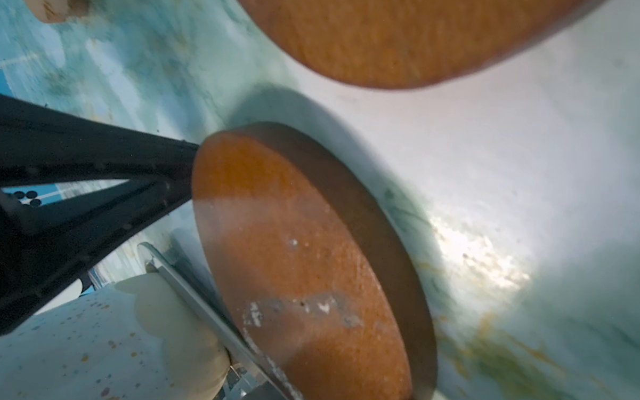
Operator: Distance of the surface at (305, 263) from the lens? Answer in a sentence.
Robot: The surface at (305, 263) is at a depth of 9.9 cm.
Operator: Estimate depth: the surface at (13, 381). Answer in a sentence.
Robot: In this image, the depth of the surface at (13, 381) is roughly 18.7 cm.
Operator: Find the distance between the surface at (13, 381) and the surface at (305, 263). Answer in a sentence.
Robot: The distance from the surface at (13, 381) to the surface at (305, 263) is 16.4 cm.
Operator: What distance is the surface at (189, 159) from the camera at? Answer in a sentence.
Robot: From the viewpoint of this photo, the surface at (189, 159) is 14.6 cm away.
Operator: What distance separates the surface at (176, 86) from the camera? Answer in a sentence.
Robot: The z-distance from the camera to the surface at (176, 86) is 15.3 cm.
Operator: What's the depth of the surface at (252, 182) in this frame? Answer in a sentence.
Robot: The scene depth at the surface at (252, 182) is 10.6 cm.
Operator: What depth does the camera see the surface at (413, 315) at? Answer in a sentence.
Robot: The image puts the surface at (413, 315) at a depth of 8.1 cm.
